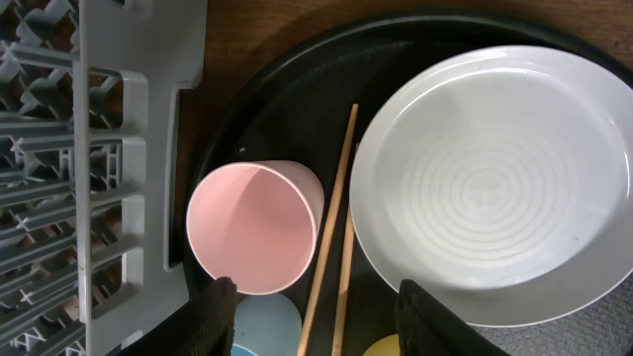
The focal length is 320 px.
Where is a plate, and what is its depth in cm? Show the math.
Pixel: (495, 183)
Edges: (491, 47), (491, 325)
Apparent size = 325 − 47 = 278 px
True size ≈ 18.6 cm
Distance = focal length × true size / apparent size = 320 × 18.6 / 278 = 21.4 cm
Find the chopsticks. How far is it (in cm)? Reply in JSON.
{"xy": [325, 245], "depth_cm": 25.5}
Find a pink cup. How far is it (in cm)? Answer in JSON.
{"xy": [255, 227], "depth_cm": 23.5}
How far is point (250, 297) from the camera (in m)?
0.264
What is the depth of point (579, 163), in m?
0.209
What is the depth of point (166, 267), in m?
0.255
